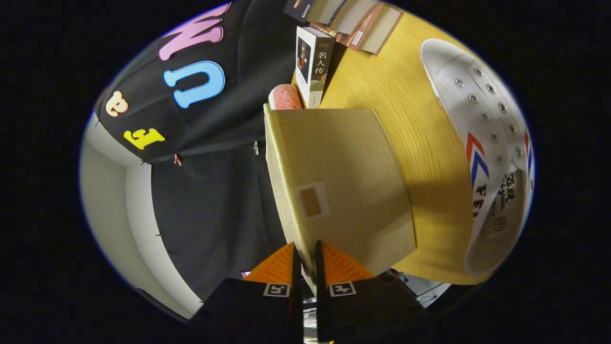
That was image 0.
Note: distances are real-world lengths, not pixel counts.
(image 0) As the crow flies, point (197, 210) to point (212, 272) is 576 mm.
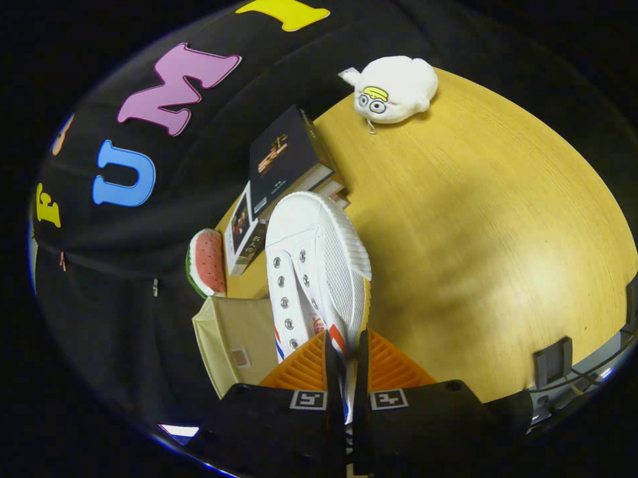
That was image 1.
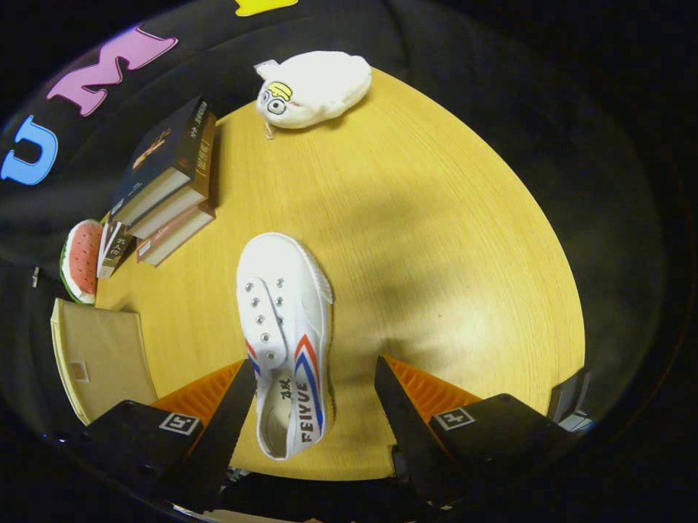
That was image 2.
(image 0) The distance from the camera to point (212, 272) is 816 mm.
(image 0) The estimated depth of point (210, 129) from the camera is 888 mm.
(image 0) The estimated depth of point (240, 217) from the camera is 991 mm.
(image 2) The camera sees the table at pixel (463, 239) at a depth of 216 mm.
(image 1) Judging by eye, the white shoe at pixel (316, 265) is 143 mm from the camera.
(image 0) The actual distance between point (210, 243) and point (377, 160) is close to 1217 mm.
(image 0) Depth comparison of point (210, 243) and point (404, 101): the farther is point (210, 243).
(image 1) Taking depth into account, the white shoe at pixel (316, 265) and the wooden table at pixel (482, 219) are 238 mm apart.
